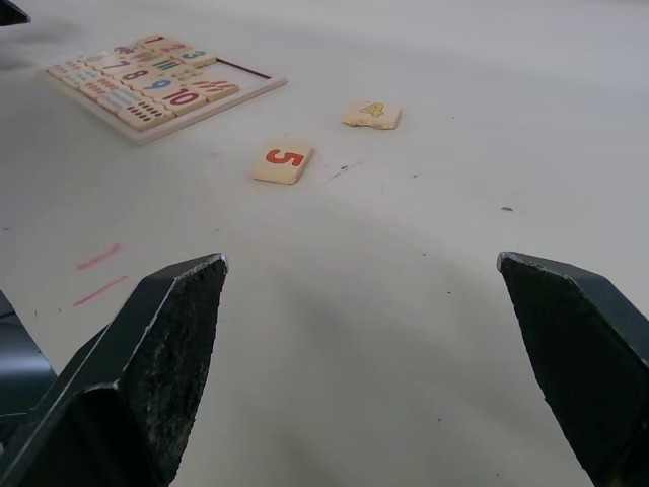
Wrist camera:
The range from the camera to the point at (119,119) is 11.0 in.
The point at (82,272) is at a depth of 7.0 in.
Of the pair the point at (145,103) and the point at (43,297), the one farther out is the point at (145,103).
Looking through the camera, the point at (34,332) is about 6.1 in away.
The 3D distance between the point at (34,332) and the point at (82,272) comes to 1.2 in.
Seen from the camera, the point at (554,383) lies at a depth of 3.1 in.
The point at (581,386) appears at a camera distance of 2.7 in.
